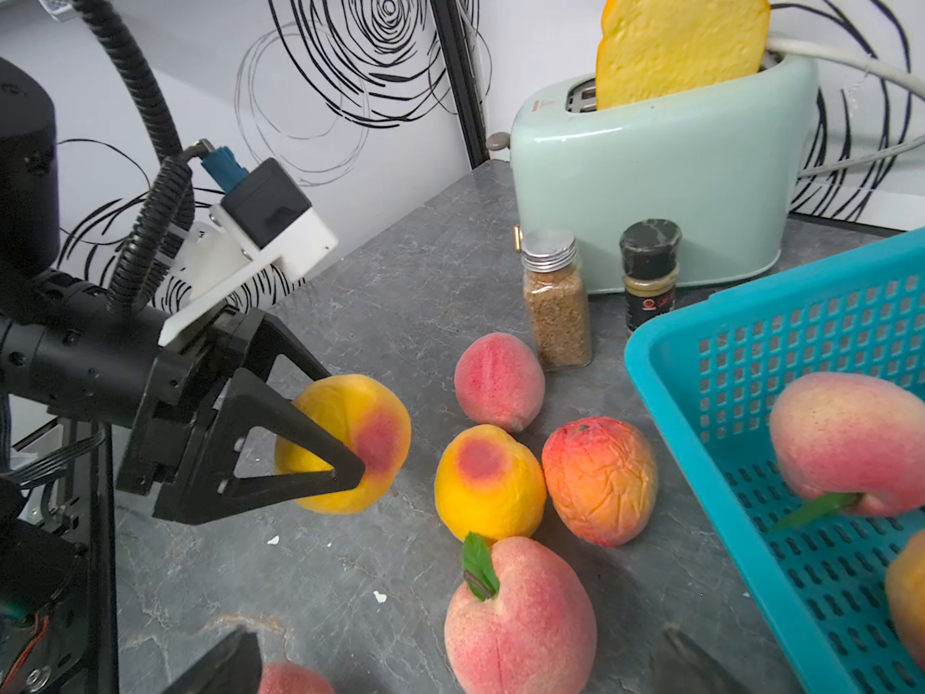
To push the toaster toward the spice jar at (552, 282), which side of the toaster does my hand go on, left or right, from the camera's view? Answer: right
If you extend the line from the spice jar through the toaster beyond the toaster, does it keep heading right or left horizontally? Answer: right
